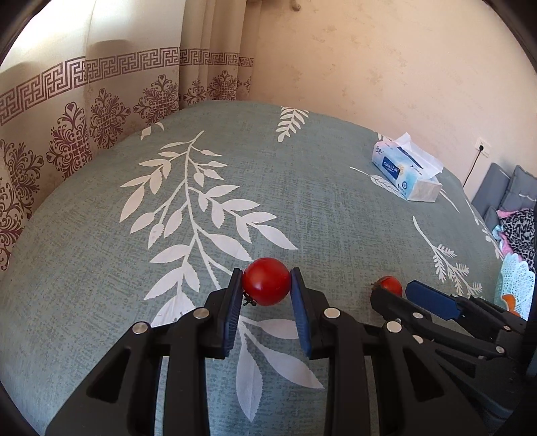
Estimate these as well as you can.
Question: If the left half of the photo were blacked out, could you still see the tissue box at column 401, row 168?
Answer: yes

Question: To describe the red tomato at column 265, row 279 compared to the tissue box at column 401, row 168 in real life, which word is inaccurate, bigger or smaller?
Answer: bigger

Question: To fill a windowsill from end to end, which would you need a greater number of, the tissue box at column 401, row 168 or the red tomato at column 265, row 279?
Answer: the red tomato

